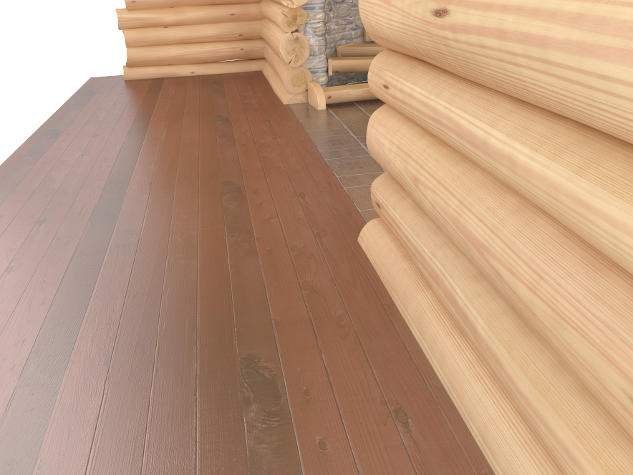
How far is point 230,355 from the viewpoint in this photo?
9.61ft

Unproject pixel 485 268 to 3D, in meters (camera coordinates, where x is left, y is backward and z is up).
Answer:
(-0.59, -2.20, -0.11)

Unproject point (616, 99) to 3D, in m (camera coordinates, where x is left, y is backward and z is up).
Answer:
(-0.66, -1.40, 0.31)

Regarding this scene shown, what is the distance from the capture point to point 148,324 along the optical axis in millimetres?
3223

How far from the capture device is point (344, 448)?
2.34m

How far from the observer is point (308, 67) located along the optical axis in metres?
8.04

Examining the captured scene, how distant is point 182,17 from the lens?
10.4m

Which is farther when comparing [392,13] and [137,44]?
[137,44]

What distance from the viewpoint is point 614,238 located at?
1503 mm

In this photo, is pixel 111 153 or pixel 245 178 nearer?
pixel 245 178

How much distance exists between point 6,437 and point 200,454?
2.60 feet

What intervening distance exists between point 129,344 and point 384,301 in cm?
130

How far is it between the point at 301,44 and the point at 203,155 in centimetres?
254

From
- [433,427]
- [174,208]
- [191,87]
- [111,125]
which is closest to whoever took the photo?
[433,427]

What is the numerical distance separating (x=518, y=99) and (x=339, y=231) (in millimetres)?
2156

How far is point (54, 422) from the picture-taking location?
8.37ft

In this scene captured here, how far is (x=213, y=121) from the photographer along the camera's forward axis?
7.43 meters

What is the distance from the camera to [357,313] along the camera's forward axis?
3.23 metres

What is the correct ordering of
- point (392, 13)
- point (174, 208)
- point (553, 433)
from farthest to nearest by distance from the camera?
point (174, 208), point (392, 13), point (553, 433)

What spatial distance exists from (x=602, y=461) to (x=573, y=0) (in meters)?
1.20

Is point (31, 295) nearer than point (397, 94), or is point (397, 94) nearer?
point (397, 94)

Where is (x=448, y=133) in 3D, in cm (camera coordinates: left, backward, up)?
(-53, -253, 41)

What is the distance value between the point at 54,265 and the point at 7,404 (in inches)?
55.4
